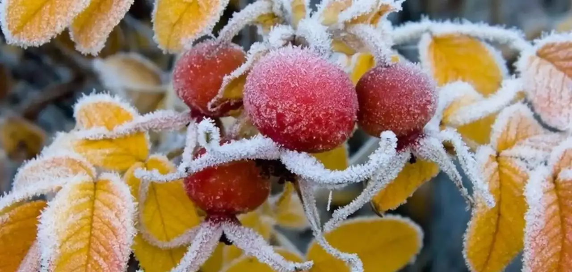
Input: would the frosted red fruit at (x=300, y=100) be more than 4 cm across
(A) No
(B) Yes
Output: A
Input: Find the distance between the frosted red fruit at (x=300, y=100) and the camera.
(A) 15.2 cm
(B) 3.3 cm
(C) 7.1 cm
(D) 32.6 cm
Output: A
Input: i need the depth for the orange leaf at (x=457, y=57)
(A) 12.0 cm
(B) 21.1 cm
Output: B
